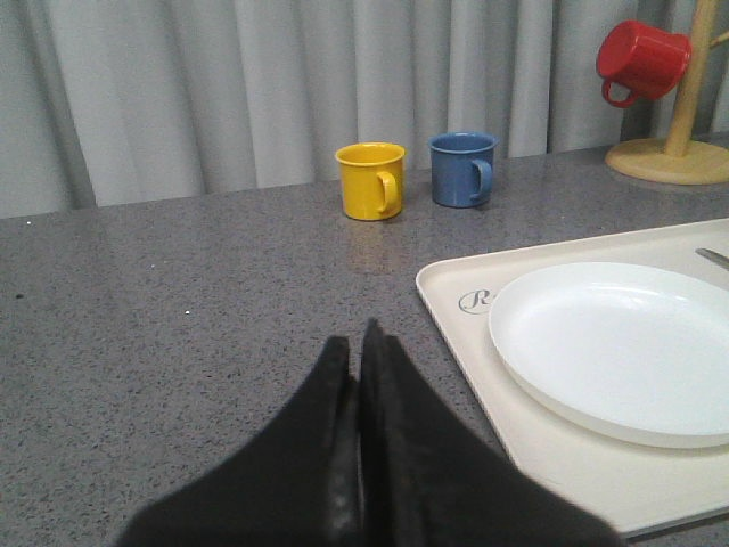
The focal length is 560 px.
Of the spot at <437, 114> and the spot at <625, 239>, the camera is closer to the spot at <625, 239>.
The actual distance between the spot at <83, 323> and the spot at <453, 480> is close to 47.0cm.
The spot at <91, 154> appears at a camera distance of 68.2cm.
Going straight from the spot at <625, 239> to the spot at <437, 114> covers 32.5cm.
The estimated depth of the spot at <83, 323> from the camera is 46.7cm.
